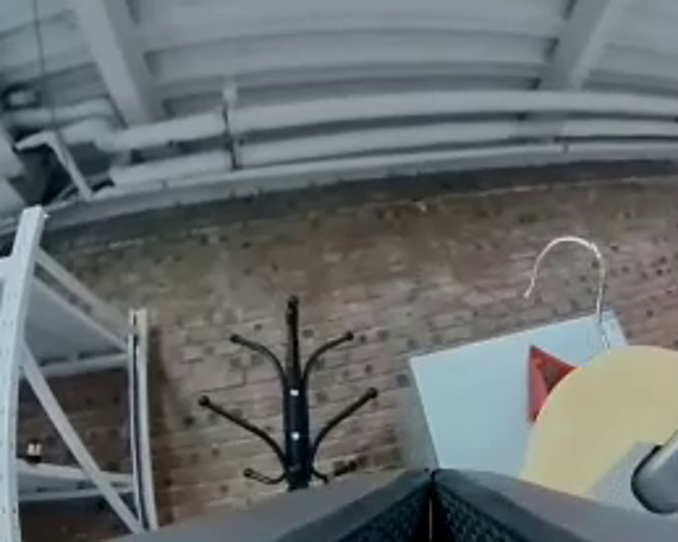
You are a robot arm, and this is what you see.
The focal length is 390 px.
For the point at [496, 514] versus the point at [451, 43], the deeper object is the point at [451, 43].
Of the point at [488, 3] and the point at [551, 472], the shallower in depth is the point at [551, 472].
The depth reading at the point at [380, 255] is 158 centimeters.
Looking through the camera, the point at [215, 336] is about 142 centimeters away.
